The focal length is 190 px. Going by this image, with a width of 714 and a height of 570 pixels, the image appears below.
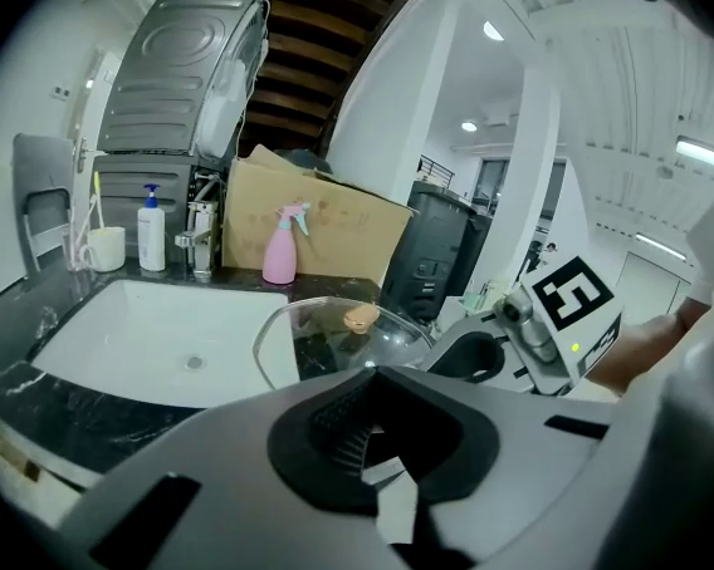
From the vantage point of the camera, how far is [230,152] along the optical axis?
786 mm

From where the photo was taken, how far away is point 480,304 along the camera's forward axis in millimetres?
881

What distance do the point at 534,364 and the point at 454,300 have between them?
0.777 metres

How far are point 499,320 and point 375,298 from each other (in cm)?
38.5

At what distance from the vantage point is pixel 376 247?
0.607m

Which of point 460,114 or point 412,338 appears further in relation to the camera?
point 460,114

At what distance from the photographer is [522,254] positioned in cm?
100.3

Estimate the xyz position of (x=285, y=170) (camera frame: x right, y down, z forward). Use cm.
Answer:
(-34.4, -54.0, 79.1)

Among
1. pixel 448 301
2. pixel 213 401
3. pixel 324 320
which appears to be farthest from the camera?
pixel 448 301

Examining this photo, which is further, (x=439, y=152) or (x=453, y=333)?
(x=439, y=152)

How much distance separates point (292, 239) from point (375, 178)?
67.1 cm

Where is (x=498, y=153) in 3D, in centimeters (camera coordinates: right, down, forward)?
(404.9, -380.2, 392.7)

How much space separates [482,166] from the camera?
491.6 cm

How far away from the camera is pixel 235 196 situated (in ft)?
1.320

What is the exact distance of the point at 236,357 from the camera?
245 millimetres

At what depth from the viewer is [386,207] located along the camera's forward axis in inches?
20.97

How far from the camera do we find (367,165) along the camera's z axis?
992mm

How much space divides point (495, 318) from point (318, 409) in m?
0.189

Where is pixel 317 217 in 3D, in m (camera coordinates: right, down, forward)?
(-0.108, -0.179, 0.488)

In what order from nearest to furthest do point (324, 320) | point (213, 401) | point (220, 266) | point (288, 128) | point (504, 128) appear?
1. point (213, 401)
2. point (324, 320)
3. point (220, 266)
4. point (288, 128)
5. point (504, 128)

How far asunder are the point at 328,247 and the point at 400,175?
1.638 ft

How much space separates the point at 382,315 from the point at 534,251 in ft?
10.758

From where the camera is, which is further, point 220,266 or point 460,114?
point 460,114
